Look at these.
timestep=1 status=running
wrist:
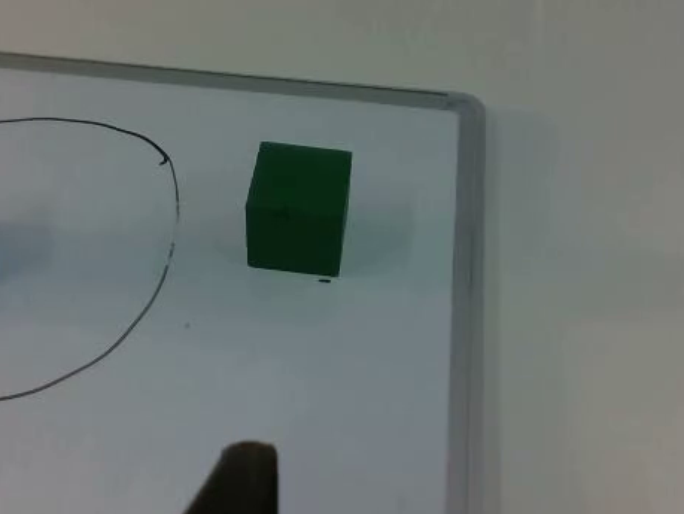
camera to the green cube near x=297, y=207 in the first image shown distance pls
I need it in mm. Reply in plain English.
446 millimetres or so.
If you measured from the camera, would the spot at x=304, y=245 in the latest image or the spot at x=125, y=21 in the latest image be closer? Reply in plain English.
The spot at x=304, y=245 in the latest image, by the look of it.
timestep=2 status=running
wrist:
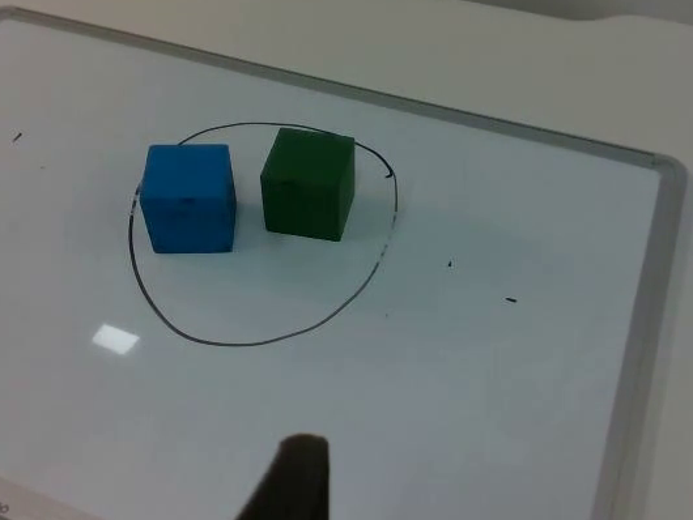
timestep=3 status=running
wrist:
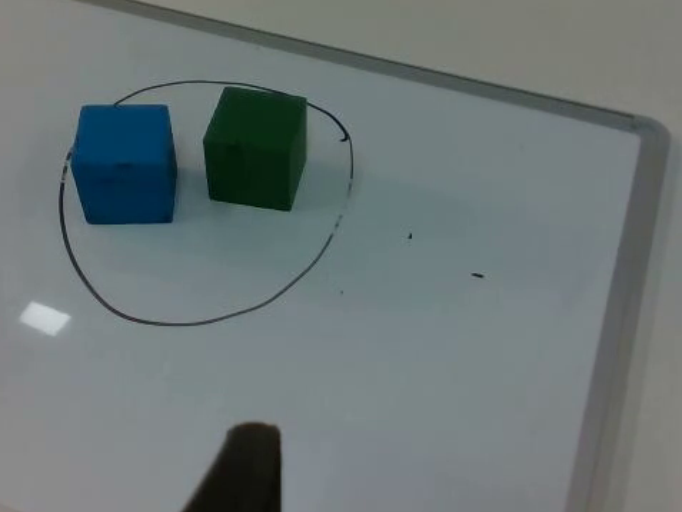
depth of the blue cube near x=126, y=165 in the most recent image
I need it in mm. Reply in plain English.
The blue cube near x=126, y=165 in the most recent image sits about 458 millimetres away.
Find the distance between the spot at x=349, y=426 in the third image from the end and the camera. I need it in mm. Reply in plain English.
Around 420 millimetres.
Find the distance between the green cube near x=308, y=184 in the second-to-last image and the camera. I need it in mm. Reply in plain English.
475 millimetres from the camera.
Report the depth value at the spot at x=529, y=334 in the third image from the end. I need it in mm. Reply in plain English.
Estimated at 462 millimetres.
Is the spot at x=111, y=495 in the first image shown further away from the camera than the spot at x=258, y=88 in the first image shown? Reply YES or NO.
NO
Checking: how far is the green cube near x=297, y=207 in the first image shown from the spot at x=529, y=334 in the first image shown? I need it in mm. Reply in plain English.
Roughly 134 millimetres in a straight line.
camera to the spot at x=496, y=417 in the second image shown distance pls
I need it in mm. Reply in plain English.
Estimated at 422 millimetres.
